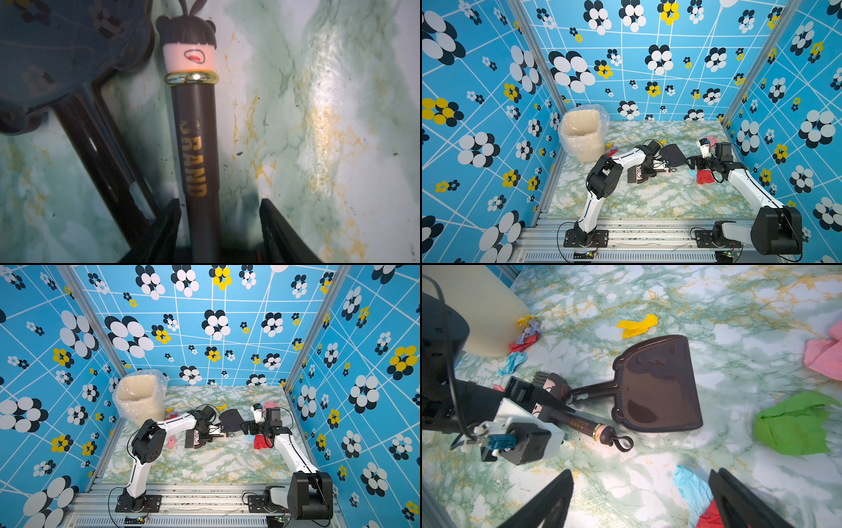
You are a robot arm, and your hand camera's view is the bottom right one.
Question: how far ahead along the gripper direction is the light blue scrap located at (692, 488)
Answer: 2.1 inches.

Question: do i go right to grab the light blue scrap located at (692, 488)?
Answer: Yes.

